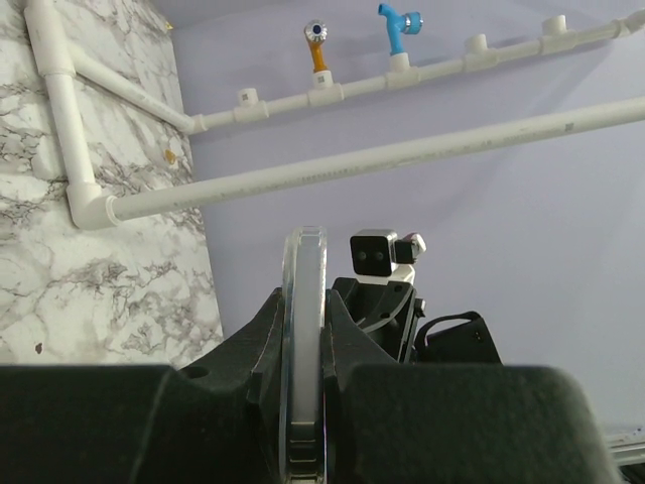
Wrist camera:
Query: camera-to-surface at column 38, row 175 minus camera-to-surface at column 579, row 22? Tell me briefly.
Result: Estimated -37.2 centimetres.
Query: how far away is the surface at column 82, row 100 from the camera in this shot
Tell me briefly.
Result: Roughly 48.0 centimetres.
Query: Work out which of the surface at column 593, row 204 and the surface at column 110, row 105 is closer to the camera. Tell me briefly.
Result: The nearer one is the surface at column 110, row 105.
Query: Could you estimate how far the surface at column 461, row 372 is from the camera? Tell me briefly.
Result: Around 3.3 centimetres.
